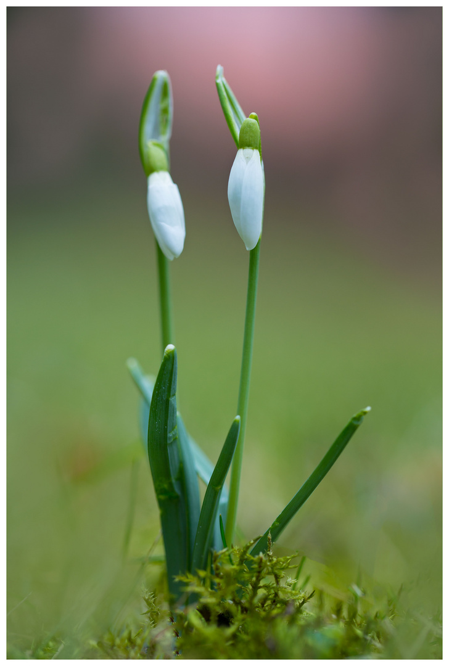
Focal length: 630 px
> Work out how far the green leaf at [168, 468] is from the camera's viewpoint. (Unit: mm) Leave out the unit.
138
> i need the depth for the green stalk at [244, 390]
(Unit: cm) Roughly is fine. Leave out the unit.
14
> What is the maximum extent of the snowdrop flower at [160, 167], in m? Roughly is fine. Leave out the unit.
0.04
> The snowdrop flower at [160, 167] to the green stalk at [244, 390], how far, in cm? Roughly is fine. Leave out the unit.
5
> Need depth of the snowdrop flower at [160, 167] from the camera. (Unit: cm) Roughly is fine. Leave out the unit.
14
